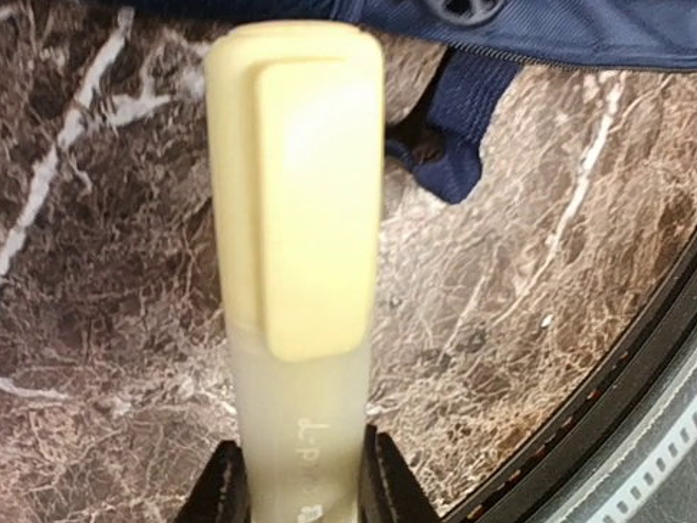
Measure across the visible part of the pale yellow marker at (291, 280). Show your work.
Actual span ≈ 2.0 cm
Edge pixels: (220, 280), (374, 280)
Apparent span = 374 - 220 = 154 px
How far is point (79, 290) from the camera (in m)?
0.15
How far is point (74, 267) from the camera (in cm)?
14.5
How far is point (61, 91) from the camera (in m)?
0.14
